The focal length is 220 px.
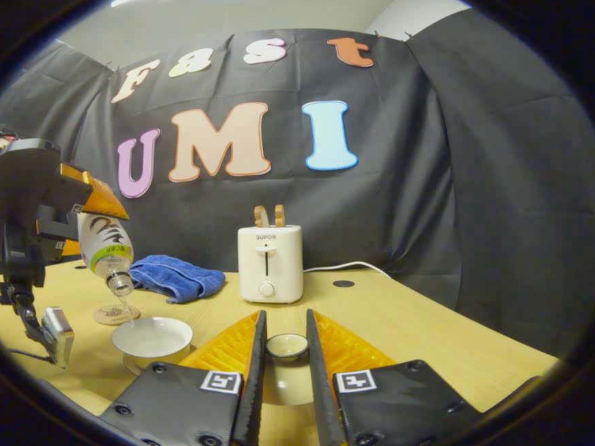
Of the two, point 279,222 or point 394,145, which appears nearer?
point 279,222

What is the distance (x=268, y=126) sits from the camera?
723 millimetres

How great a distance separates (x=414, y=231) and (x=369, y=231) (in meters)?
0.17

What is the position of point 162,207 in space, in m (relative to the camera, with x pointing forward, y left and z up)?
(0.754, 0.537, 0.068)

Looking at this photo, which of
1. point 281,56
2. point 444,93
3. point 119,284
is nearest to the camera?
point 119,284

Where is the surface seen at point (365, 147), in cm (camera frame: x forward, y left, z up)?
(70.5, -24.2, 29.8)

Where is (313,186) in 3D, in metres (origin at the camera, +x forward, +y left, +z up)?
(0.739, -0.054, 0.143)

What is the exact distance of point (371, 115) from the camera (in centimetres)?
69.8

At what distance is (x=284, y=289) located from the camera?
0.43 m

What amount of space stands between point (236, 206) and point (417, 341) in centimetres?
69.1

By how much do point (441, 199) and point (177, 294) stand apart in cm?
86.5

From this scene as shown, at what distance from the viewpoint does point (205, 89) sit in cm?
71.2

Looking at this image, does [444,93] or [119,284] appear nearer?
[119,284]

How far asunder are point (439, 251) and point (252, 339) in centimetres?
79.0

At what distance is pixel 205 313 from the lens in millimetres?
369

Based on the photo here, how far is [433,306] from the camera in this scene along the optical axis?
1.142 ft

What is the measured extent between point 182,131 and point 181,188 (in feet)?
0.89

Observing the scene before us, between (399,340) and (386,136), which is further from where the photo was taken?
(386,136)

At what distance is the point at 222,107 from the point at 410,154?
29.10 inches

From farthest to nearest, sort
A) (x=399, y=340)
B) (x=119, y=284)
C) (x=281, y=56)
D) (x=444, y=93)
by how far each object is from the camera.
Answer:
(x=281, y=56) → (x=444, y=93) → (x=399, y=340) → (x=119, y=284)

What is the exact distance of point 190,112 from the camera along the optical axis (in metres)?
0.72

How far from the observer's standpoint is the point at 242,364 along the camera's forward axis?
0.08 metres

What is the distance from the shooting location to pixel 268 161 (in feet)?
2.40
